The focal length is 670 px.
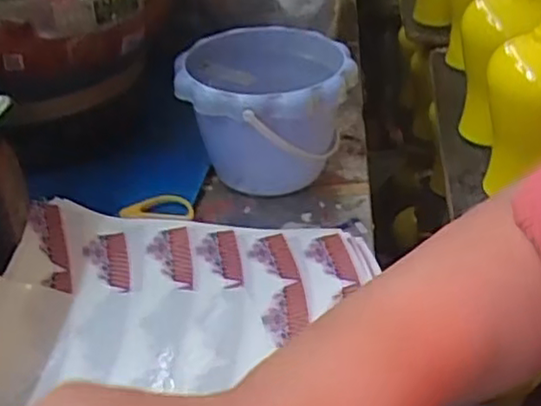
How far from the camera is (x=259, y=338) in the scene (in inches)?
18.90

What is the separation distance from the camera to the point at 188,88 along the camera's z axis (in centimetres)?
56.5

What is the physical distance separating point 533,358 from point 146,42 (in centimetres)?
41.9

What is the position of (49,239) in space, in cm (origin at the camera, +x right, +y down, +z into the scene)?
(-17.1, 2.8, 53.0)

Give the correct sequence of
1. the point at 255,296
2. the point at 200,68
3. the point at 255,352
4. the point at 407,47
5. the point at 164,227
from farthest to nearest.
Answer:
1. the point at 407,47
2. the point at 200,68
3. the point at 164,227
4. the point at 255,296
5. the point at 255,352

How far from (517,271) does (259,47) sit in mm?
398

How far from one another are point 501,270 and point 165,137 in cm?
45.1

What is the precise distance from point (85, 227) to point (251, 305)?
0.16 meters

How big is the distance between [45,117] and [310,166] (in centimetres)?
24.1

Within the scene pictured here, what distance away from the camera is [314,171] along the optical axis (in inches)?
24.84

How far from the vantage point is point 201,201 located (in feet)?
2.01

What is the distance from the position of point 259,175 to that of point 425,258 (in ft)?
1.01

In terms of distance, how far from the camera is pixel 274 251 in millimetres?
561

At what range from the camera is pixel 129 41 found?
579 mm

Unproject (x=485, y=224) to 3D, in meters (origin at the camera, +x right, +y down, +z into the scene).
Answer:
(0.108, 0.011, 0.334)

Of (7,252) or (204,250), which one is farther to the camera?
(204,250)

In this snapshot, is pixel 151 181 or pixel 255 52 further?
pixel 151 181

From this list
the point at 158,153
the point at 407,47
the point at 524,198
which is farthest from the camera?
the point at 407,47

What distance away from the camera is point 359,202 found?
2.045ft

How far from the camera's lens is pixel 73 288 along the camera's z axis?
0.52 metres

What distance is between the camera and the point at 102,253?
54.9 cm

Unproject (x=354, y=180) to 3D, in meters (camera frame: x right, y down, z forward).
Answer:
(0.082, -0.022, 0.657)

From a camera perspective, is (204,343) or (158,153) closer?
(204,343)
